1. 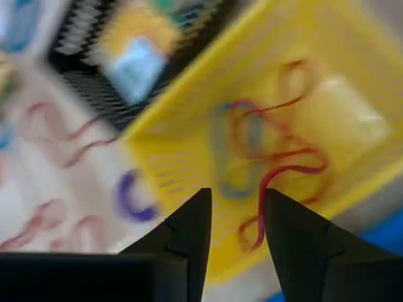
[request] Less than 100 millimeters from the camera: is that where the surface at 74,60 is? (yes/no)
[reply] No
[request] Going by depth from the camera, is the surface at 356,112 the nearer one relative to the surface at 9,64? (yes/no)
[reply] Yes
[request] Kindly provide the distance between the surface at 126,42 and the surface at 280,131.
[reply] Around 146 millimeters
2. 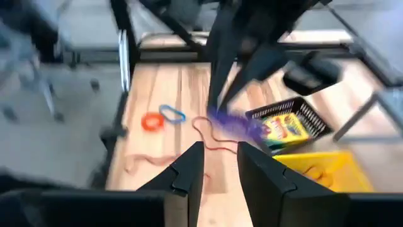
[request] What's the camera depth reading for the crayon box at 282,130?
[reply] Around 442 millimeters
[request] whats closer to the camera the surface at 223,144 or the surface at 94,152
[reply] The surface at 223,144
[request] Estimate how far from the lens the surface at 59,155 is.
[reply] Around 1337 millimeters
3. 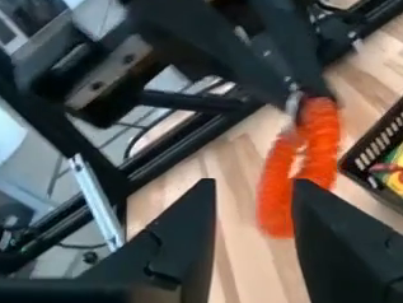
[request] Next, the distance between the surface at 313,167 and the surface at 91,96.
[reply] Around 116 millimeters
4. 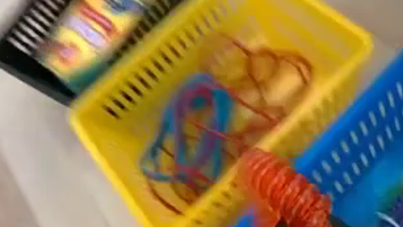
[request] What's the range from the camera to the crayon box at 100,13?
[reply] Around 346 millimeters
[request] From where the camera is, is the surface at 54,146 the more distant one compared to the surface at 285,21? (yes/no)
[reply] Yes
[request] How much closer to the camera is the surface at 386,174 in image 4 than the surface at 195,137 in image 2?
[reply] 241 millimeters
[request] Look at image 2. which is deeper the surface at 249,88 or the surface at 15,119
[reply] The surface at 15,119
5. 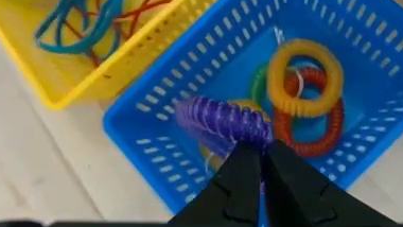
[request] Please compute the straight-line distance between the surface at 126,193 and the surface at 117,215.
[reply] Around 16 millimeters
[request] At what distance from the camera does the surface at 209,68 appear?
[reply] Around 223 millimeters
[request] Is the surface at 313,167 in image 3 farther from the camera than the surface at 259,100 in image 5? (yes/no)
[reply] No
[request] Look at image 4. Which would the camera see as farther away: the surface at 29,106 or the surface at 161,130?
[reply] The surface at 29,106
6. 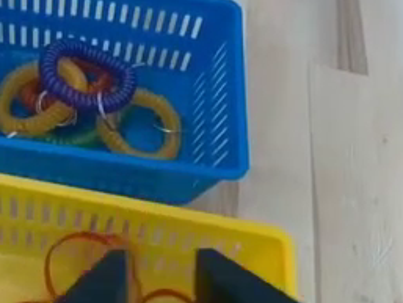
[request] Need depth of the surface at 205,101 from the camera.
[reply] Around 293 millimeters
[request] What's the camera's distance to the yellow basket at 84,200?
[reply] Around 203 millimeters
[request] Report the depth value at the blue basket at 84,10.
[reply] Around 284 millimeters
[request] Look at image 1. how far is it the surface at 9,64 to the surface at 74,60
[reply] Around 160 millimeters
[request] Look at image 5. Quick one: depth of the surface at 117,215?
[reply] Around 246 millimeters
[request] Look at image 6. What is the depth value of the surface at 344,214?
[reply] Around 307 millimeters
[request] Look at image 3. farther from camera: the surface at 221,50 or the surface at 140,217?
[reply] The surface at 140,217
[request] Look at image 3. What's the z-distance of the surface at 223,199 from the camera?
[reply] Around 522 millimeters
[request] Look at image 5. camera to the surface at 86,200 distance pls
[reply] Around 253 millimeters
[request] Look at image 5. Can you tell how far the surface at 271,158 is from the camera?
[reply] Around 89 millimeters
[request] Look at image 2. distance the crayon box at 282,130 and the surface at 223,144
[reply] Around 132 millimeters
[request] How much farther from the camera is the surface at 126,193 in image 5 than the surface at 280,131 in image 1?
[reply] 55 millimeters
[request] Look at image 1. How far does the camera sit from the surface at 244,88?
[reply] Around 199 millimeters
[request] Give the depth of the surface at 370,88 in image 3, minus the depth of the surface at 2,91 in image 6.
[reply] 227 millimeters
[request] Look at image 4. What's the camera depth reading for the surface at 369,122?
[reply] Around 210 millimeters
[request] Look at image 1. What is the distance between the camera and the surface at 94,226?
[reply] Around 274 millimeters
